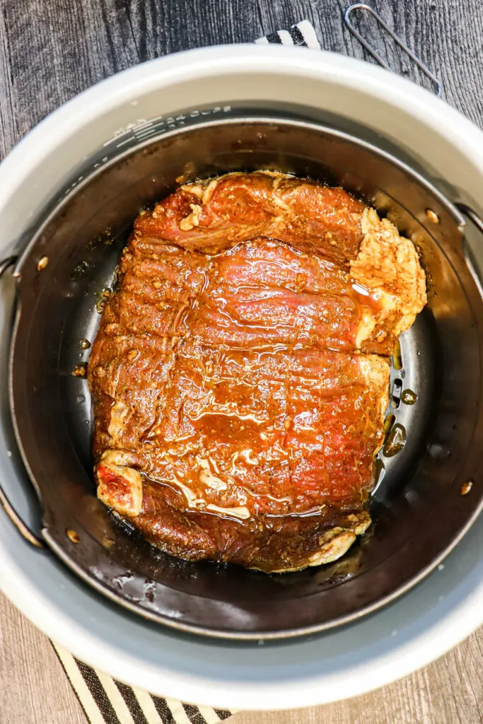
Question: From the viewpoint of this shot, is the marinated flank steak at (250, 368) under 0.6 meters away? Yes or no?
Answer: Yes.

Question: Which one's nearer, the spot at pixel (182, 493) or the spot at pixel (64, 568)? Tell me briefly.
Answer: The spot at pixel (64, 568) is closer.

Question: Camera distance of the spot at pixel (304, 432)? (in m) Round it. Tell me briefly.
Answer: Looks like 0.32 meters.

Question: Work out how far the spot at pixel (155, 409) is from the camera's viewpoint. (in m) Round it. Tell me briefly.
Answer: Looks like 0.32 meters.

Question: Distance, the spot at pixel (155, 409) to the marinated flank steak at (250, 368)? (in m) Round it. Tell me briefly.
Answer: 0.05 meters or so.

